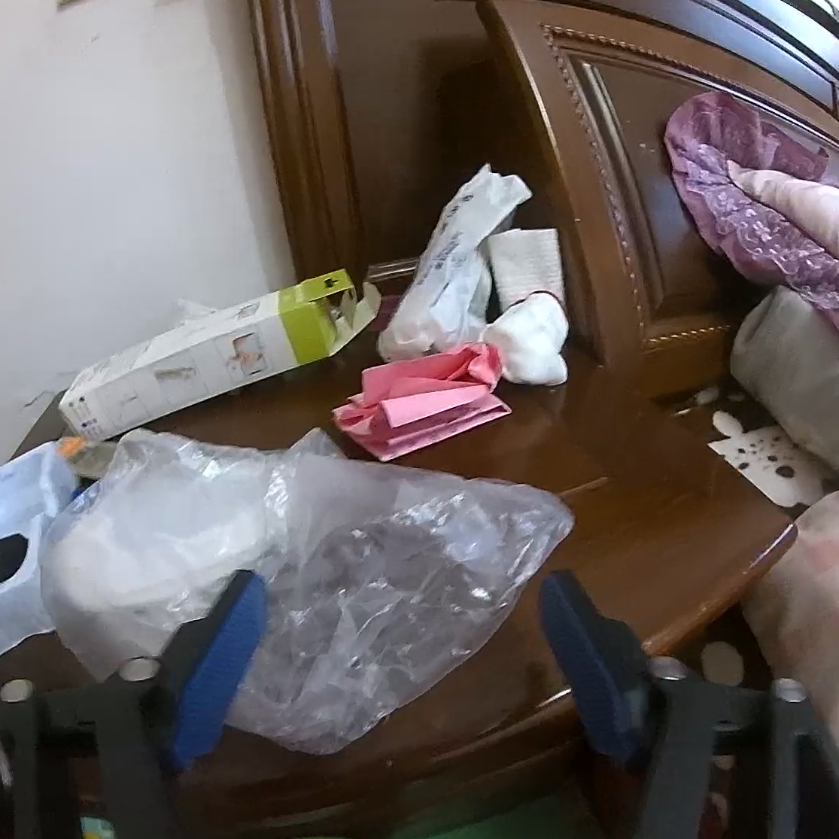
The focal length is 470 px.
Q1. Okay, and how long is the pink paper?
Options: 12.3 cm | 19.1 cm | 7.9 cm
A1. 7.9 cm

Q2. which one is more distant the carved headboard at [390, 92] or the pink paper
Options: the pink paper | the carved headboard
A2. the carved headboard

